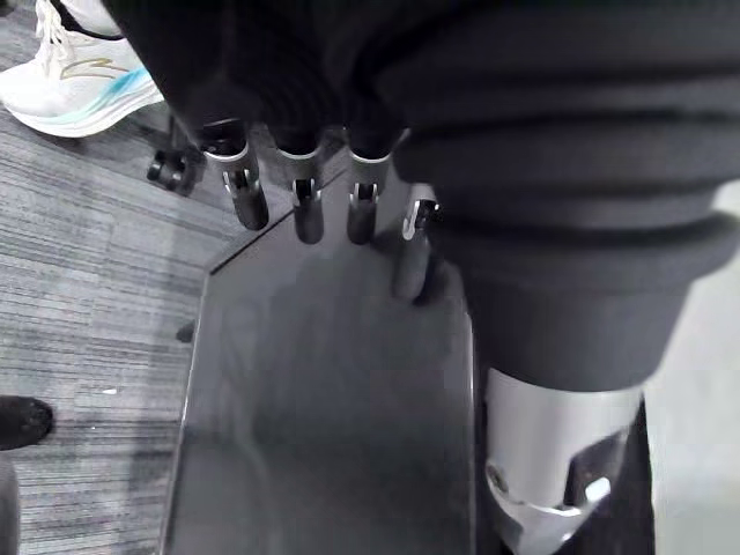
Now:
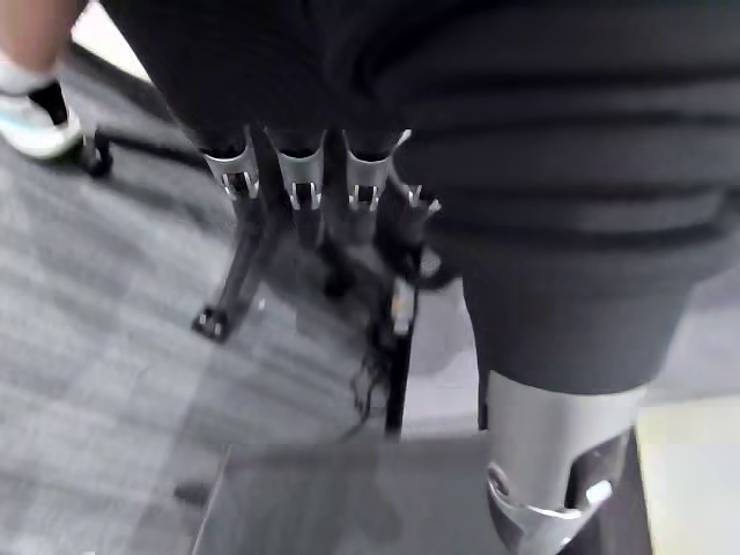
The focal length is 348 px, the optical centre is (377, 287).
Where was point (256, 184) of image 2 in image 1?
on the gripper
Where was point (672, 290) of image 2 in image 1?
on the gripper
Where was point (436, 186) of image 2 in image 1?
on the gripper
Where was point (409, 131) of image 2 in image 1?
on the gripper
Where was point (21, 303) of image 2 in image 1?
out of view
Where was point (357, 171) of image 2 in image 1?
on the gripper
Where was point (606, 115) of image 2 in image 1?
on the gripper
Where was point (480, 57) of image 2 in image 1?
on the gripper
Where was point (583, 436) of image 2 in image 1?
on the gripper
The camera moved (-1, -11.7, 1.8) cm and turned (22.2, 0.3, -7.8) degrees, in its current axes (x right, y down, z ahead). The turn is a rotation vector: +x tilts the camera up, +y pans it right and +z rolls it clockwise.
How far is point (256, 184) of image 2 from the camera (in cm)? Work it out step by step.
Match in image 1: it moves with the camera, so can't triangulate
Depth ≈ 14.3 cm
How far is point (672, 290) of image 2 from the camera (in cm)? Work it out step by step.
Match in image 1: it moves with the camera, so can't triangulate
Depth ≈ 5.2 cm
